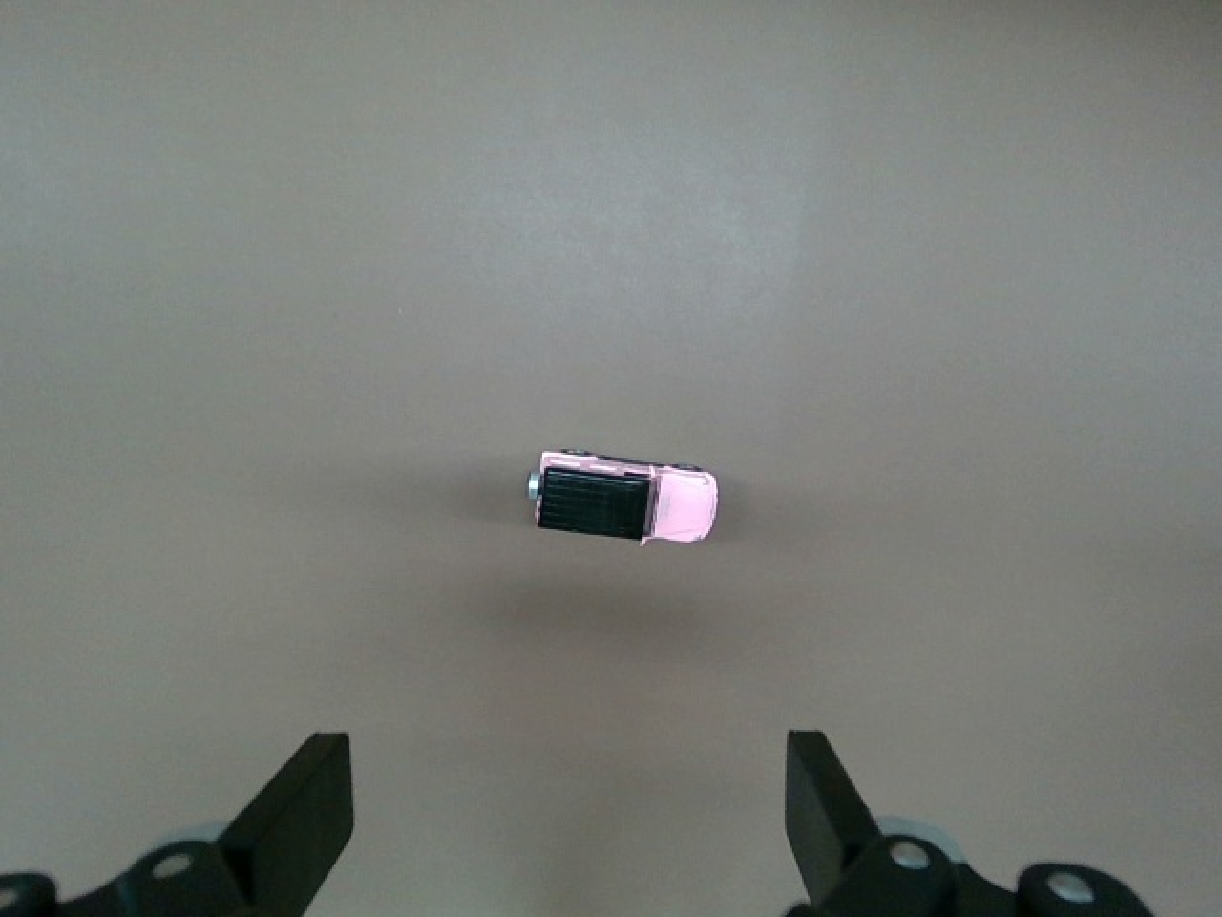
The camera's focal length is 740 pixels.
How wide is the toy at (583, 491), for grasping purposes?
A) 0.4 in
B) 1.9 in
C) 0.9 in
D) 4.1 in
B)
What length does the toy at (583, 491) have?
A) 5.0 in
B) 10.9 in
A)
From the camera, how far is the toy at (583, 491)?
A) 37.1 in
B) 19.0 in
B)
